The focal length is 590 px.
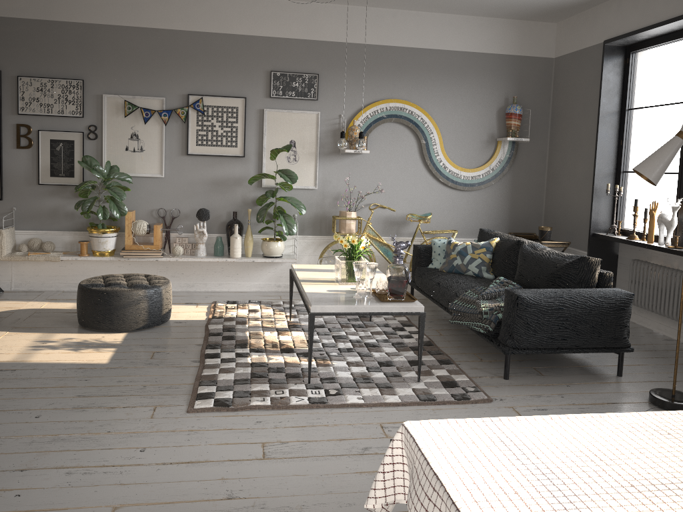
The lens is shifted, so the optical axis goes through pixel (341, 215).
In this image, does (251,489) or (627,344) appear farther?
(627,344)

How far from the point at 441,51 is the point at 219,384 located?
4.31 metres

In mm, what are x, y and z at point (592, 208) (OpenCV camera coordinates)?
(2423, -71, 5694)

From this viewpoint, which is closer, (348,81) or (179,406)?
(179,406)

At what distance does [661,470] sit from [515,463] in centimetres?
29

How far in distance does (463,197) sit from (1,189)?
15.4 ft

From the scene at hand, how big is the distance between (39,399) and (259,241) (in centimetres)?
310

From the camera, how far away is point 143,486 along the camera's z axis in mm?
2448

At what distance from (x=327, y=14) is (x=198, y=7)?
1.30 meters

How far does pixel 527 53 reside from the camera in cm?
647

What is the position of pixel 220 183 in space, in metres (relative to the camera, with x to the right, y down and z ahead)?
(-1.24, -0.33, 6.05)

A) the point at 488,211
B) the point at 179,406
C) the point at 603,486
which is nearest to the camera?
the point at 603,486

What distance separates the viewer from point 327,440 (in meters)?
2.92

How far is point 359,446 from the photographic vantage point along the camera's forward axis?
287 cm

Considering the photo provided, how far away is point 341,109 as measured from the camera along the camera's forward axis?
6182mm

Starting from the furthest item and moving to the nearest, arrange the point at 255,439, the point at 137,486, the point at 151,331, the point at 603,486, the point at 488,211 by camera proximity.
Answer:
the point at 488,211, the point at 151,331, the point at 255,439, the point at 137,486, the point at 603,486

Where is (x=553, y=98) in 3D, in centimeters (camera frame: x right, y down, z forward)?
(234, -130, 651)

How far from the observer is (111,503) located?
2.32 meters

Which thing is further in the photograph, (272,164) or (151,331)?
(272,164)

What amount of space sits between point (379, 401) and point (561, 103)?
4.32m

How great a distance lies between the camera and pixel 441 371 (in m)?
3.92

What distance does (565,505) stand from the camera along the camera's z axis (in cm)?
103

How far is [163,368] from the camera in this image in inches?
150
